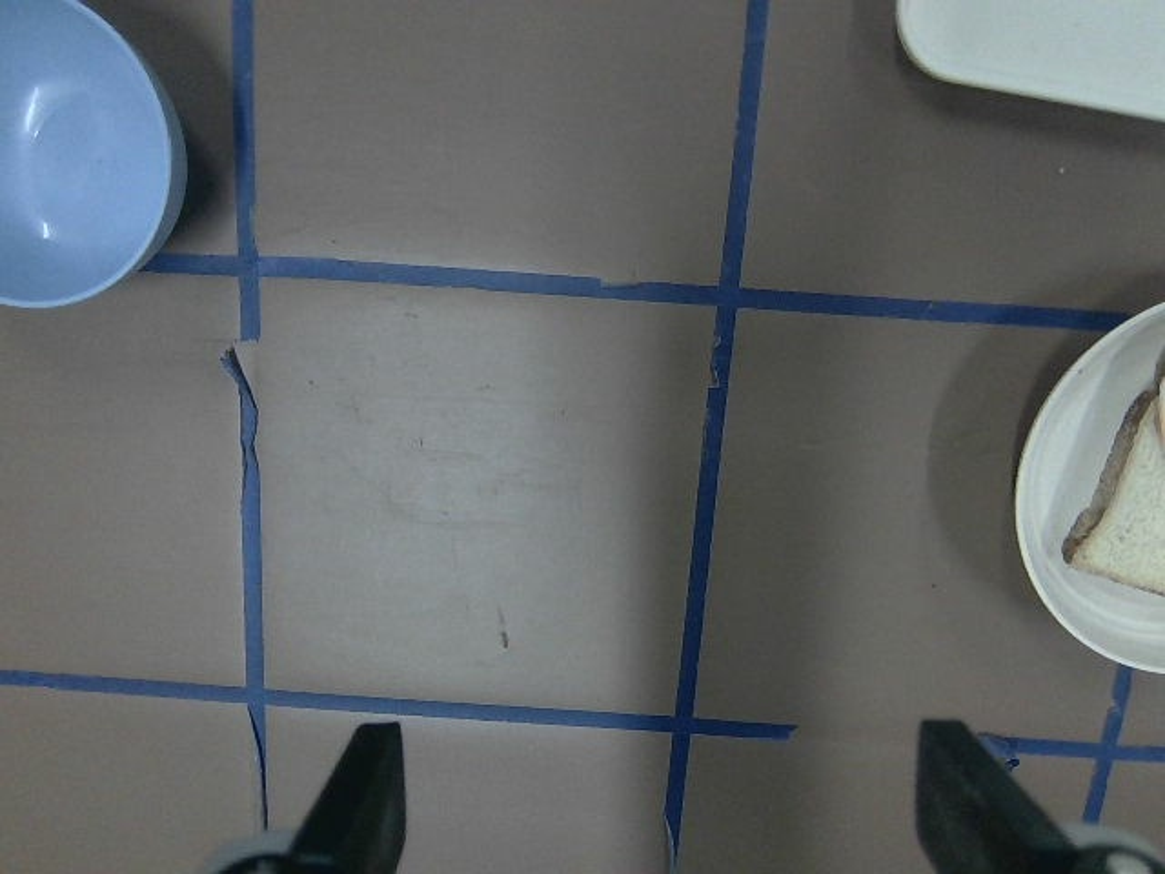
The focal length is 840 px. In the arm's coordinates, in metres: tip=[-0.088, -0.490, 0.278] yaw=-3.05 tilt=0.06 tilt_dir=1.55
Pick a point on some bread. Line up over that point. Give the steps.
Bread: pixel (1114, 541)
Where the gripper would land: (618, 455)
Gap right in the picture ≈ 0.249 m
Gap up in the picture ≈ -0.045 m
Picture right, in the arm's axes = (cos(yaw), sin(yaw)) = (cos(-3.05), sin(-3.05)) = (-0.996, -0.091)
Picture up, in the arm's axes = (-sin(yaw), cos(yaw)) = (0.091, -0.996)
Move = gap right · picture right + gap up · picture up = 0.249 · (-0.996, -0.091) + (-0.045) · (0.091, -0.996) = (-0.252, 0.022) m
New position = tip + move = (-0.088, -0.490) + (-0.252, 0.022) = (-0.340, -0.468) m
Distance to move = √((-0.252)² + 0.022²) = 0.253 m
Already lined up (within 0.02 m)? 0.253 ≥ 0.02, so no
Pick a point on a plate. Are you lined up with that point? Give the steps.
Plate: pixel (1114, 618)
Where the gripper would land: (618, 455)
Gap right in the picture ≈ 0.260 m
Gap up in the picture ≈ -0.091 m
Picture right, in the arm's axes = (cos(yaw), sin(yaw)) = (cos(-3.05), sin(-3.05)) = (-0.996, -0.091)
Picture up, in the arm's axes = (-sin(yaw), cos(yaw)) = (0.091, -0.996)
Move = gap right · picture right + gap up · picture up = 0.260 · (-0.996, -0.091) + (-0.091) · (0.091, -0.996) = (-0.267, 0.067) m
New position = tip + move = (-0.088, -0.490) + (-0.267, 0.067) = (-0.355, -0.423) m
Distance to move = √((-0.267)² + 0.067²) = 0.275 m
Lined up (within 0.02 m)? 0.275 ≥ 0.02, so no
